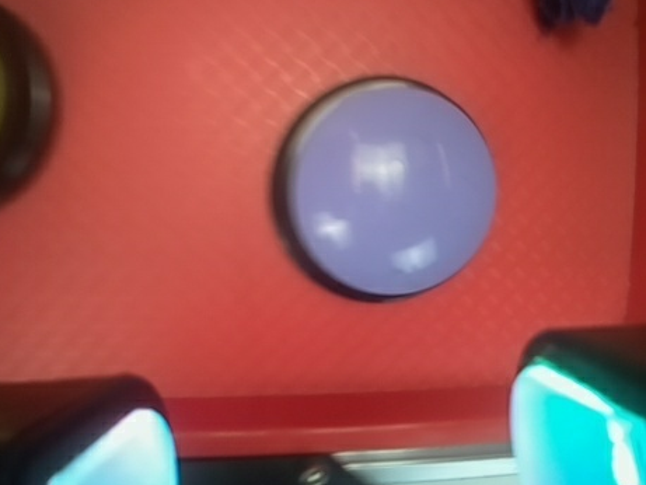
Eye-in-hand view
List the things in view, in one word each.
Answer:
Tray, disc, gripper
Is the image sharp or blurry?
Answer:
Somewhat blurry
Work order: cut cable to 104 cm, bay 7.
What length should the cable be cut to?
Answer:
104 cm
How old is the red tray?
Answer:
Can't tell from the photo
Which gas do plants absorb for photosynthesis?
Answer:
Carbon dioxide
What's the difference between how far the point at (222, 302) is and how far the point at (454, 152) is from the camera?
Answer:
0.033 metres
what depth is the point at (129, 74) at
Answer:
0.176 metres
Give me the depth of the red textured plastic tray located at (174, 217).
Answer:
0.183 metres
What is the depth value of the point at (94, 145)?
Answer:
0.177 metres
